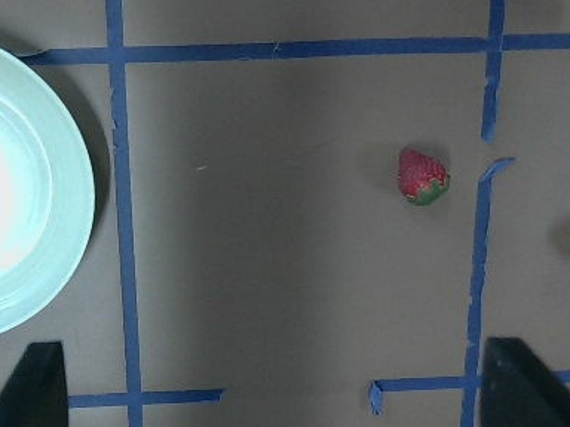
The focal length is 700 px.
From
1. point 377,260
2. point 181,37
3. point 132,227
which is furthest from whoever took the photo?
point 377,260

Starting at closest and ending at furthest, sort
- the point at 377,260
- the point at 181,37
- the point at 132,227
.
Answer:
the point at 181,37 → the point at 132,227 → the point at 377,260

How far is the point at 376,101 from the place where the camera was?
1.470 feet

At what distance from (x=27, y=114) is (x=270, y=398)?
10.07 inches

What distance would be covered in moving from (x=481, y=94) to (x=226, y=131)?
166mm

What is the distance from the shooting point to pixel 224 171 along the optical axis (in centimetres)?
44.7

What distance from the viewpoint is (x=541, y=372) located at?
13.3 centimetres

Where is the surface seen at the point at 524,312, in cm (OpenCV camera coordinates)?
(16.7, 6.9, 50.6)

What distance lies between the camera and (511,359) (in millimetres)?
138

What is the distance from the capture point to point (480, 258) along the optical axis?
1.605 ft

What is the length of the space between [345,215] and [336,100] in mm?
77

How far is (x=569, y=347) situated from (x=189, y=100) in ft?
1.059

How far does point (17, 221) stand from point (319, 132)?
0.664ft

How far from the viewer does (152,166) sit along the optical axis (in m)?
0.440

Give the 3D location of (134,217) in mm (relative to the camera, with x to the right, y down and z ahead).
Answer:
(-98, 2, 447)

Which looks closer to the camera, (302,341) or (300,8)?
(300,8)

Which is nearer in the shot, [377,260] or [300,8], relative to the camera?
[300,8]

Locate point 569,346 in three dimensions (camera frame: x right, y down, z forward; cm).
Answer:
(20.2, 9.4, 51.8)

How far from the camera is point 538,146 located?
472 mm

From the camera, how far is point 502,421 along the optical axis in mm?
141

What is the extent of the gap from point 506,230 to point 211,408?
23.8 cm

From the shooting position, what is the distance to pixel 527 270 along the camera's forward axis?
1.630 feet

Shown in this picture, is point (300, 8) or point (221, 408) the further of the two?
point (221, 408)
